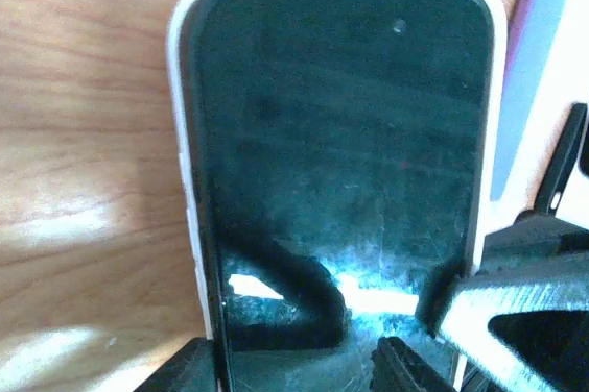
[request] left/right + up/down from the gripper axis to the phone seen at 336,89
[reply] Right 8 millimeters, then up 59 millimeters.
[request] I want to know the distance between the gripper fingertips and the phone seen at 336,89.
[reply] Roughly 62 millimeters.
